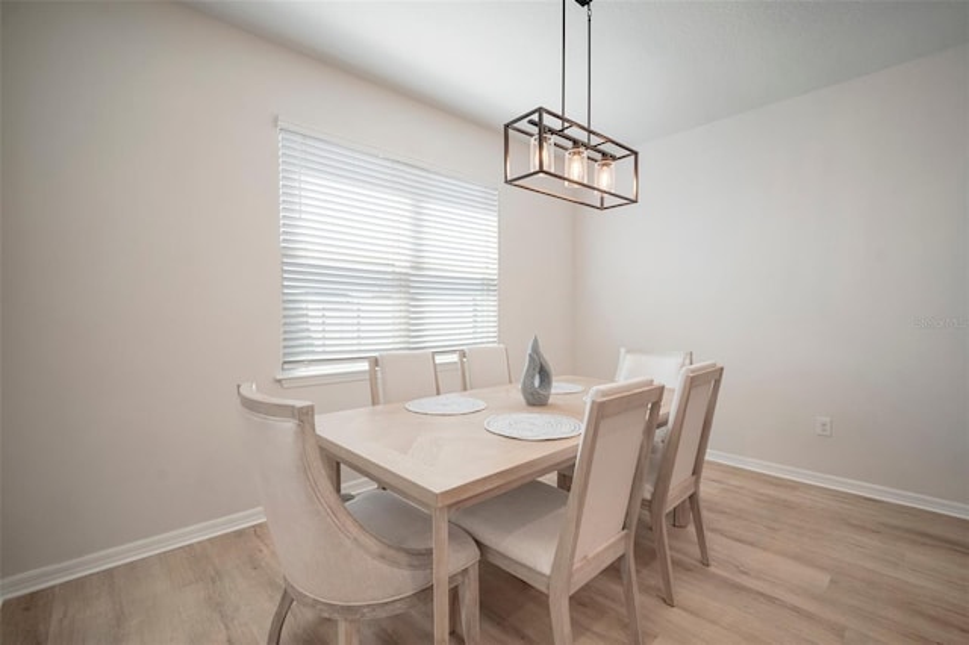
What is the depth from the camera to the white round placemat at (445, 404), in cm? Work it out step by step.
Edges: (405, 404), (486, 404)
Physical span parallel to the image plane ≈ 36.6 cm
Span in the image = 486 - 405 = 81 px
Focal length ≈ 450 px
Depth = focal length · physical span / span in the image = 450 · 36.6 / 81 = 203.3 cm
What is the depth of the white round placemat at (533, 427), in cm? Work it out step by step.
Edges: (484, 427), (582, 427)
Physical span parallel to the image plane ≈ 36.2 cm
Span in the image = 582 - 484 = 98 px
Depth = focal length · physical span / span in the image = 450 · 36.2 / 98 = 166.2 cm
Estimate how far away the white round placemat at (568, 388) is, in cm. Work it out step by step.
Edges: (551, 388), (585, 388)
Physical span parallel to the image plane ≈ 18.4 cm
Span in the image = 585 - 551 = 34 px
Depth = focal length · physical span / span in the image = 450 · 18.4 / 34 = 243.5 cm
